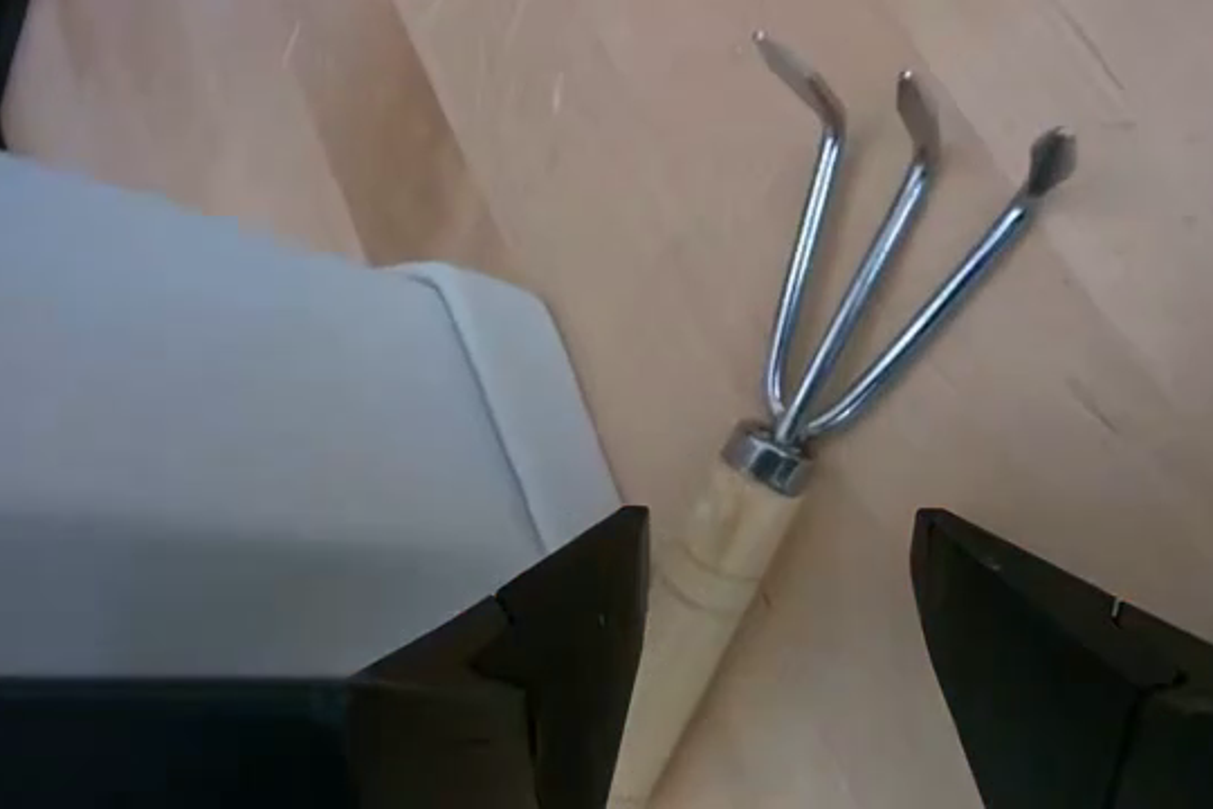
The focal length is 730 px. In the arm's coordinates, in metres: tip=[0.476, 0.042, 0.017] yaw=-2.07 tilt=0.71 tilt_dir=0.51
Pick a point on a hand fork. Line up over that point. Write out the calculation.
Hand fork: at (767, 459)
Going straight down, the gripper lands at: (838, 522)
Gap right in the picture: about -0.006 m
Gap up in the picture: about 0.011 m
Picture right, in the arm's axes = (cos(yaw), sin(yaw)) = (cos(-2.07), sin(-2.07)) = (-0.479, -0.878)
Picture up, in the arm's axes = (-sin(yaw), cos(yaw)) = (0.878, -0.479)
Move = gap right * picture right + gap up * picture up = -0.006 * (-0.479, -0.878) + 0.011 * (0.878, -0.479) = (0.013, 0.000) m
Target = tip + move = (0.476, 0.042) + (0.013, 0.000) = (0.489, 0.042) m
Length of the move = sqrt(0.013^2 + 0.000^2) = 0.013 m
Lined up before moving (within 0.02 m)? 0.013 < 0.02, so yes
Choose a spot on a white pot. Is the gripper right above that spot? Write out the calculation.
White pot: at (254, 450)
Going straight down, the gripper lands at: (838, 522)
Gap right in the picture: about -0.051 m
Gap up in the picture: about 0.013 m
Picture right, in the arm's axes = (cos(yaw), sin(yaw)) = (cos(-2.07), sin(-2.07)) = (-0.479, -0.878)
Picture up, in the arm's axes = (-sin(yaw), cos(yaw)) = (0.878, -0.479)
Move = gap right * picture right + gap up * picture up = -0.051 * (-0.479, -0.878) + 0.013 * (0.878, -0.479) = (0.036, 0.039) m
Target = tip + move = (0.476, 0.042) + (0.036, 0.039) = (0.512, 0.081) m
Length of the move = sqrt(0.036^2 + 0.039^2) = 0.053 m
Lined up (within 0.02 m)? 0.053 >= 0.02, so no
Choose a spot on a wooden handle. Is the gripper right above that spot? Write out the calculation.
Wooden handle: at (706, 560)
Going straight down, the gripper lands at: (838, 522)
Gap right in the picture: about -0.016 m
Gap up in the picture: about -0.006 m
Picture right, in the arm's axes = (cos(yaw), sin(yaw)) = (cos(-2.07), sin(-2.07)) = (-0.479, -0.878)
Picture up, in the arm's axes = (-sin(yaw), cos(yaw)) = (0.878, -0.479)
Move = gap right * picture right + gap up * picture up = -0.016 * (-0.479, -0.878) + (-0.006) * (0.878, -0.479) = (0.002, 0.017) m
Target = tip + move = (0.476, 0.042) + (0.002, 0.017) = (0.478, 0.059) m
Length of the move = sqrt(0.002^2 + 0.017^2) = 0.017 m
Lined up (within 0.02 m)? 0.017 < 0.02, so yes
